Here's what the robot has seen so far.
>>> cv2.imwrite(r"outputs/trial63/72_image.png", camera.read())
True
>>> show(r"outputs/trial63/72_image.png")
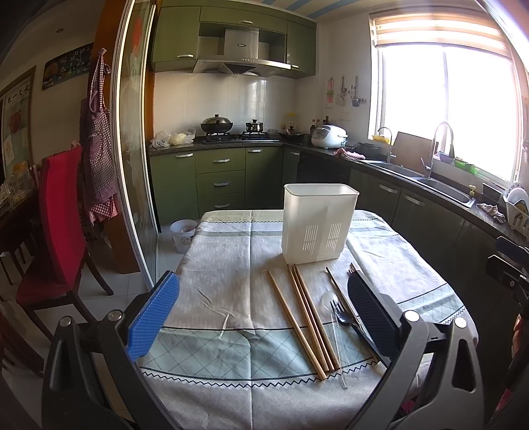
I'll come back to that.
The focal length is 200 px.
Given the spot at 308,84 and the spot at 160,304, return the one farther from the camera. The spot at 308,84 is farther.
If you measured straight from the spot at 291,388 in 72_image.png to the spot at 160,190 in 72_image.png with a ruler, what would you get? I get 69.4 inches.
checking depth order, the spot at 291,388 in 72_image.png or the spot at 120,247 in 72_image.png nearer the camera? The closer one is the spot at 291,388 in 72_image.png.
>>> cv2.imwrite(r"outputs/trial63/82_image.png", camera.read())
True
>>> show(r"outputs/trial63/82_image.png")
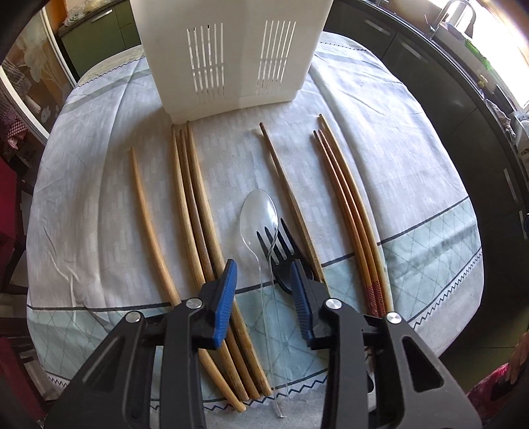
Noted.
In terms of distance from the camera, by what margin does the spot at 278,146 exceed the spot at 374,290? Just about 1.3 inches.
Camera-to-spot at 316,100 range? Maybe 7.6 inches.
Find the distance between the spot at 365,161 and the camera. Maybe 6.9 inches.
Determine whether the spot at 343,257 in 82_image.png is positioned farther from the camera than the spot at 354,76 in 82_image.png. no
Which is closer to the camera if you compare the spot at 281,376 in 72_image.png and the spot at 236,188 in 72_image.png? The spot at 281,376 in 72_image.png.
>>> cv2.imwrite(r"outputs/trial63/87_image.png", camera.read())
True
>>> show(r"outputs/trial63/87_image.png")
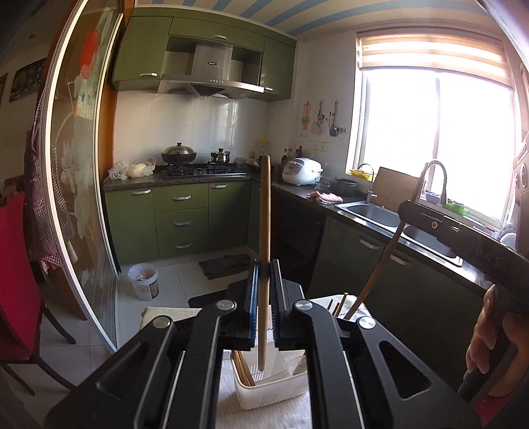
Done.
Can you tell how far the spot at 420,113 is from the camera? 39.7 inches, roughly.
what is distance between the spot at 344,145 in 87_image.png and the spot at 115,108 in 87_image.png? It comes to 83.9 inches.
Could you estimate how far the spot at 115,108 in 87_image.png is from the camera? Somewhere near 52.2 inches.
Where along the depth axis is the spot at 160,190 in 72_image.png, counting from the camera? Somewhere near 63.5 inches.
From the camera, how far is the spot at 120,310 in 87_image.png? Maybe 42.1 inches.
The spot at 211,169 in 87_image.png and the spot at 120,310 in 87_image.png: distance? About 56.0 inches apart.
